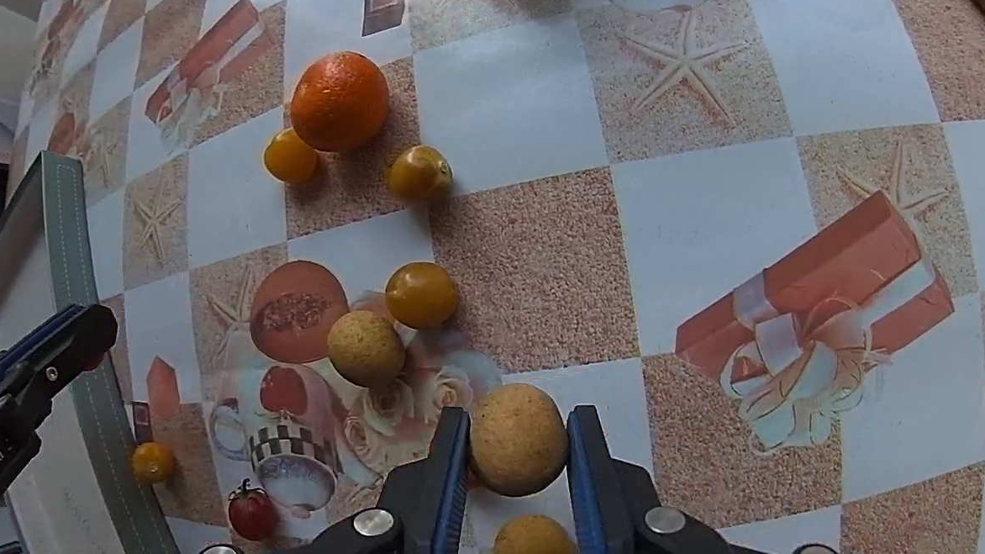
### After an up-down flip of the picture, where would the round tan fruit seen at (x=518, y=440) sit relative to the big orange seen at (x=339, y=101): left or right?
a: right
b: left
a

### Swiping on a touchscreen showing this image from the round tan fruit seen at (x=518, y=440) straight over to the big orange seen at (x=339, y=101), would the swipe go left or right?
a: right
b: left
b

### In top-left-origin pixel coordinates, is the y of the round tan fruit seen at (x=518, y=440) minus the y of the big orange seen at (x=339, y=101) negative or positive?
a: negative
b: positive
b

